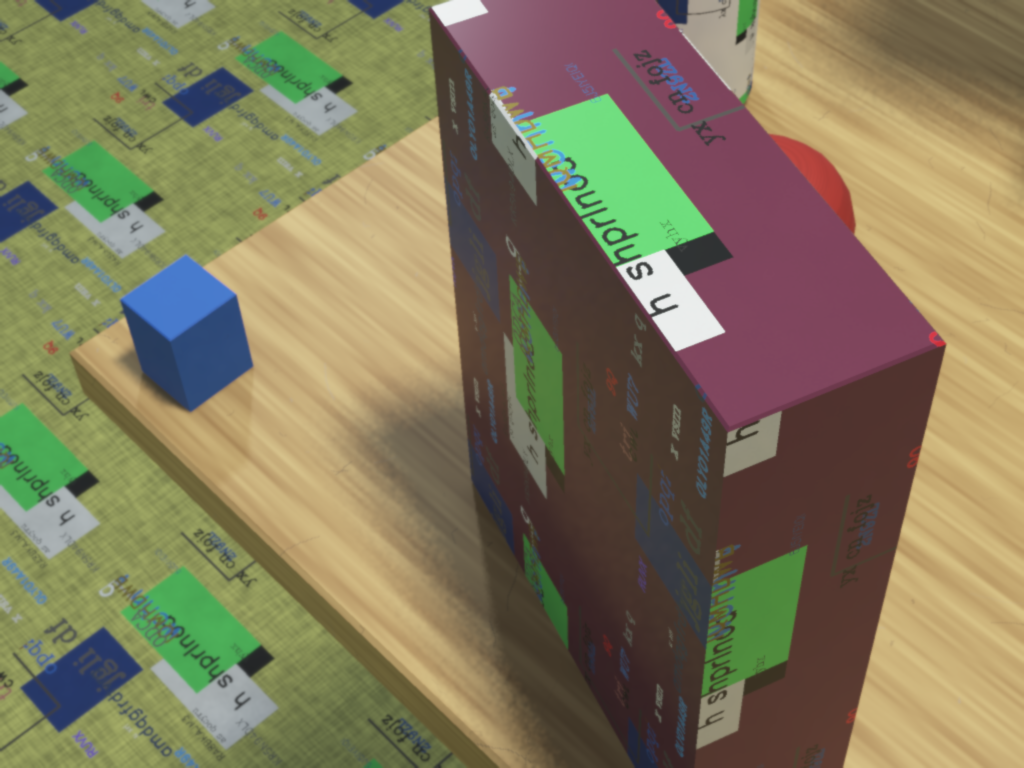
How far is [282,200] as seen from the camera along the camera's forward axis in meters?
1.993

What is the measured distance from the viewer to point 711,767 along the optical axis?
507 mm

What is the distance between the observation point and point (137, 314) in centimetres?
65.0

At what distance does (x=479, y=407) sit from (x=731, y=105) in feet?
0.592

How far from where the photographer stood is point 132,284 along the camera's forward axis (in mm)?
1916

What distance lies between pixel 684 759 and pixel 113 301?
1490 mm

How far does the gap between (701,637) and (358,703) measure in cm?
115.8

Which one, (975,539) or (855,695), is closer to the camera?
(855,695)

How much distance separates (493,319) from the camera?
20.95 inches

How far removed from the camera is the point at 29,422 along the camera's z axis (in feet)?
5.889

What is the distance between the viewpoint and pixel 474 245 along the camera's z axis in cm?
52.2

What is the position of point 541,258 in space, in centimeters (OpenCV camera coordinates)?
(0.8, -3.4, 46.2)

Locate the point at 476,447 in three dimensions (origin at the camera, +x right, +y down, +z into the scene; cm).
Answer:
(-1.3, 2.3, 61.9)

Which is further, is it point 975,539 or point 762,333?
point 975,539

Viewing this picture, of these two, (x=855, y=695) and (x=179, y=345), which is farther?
(x=179, y=345)

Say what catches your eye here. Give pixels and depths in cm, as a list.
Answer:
- block (188, 332): 64.6 cm

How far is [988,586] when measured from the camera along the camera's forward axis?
610 millimetres

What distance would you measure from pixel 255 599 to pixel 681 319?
1.298 m
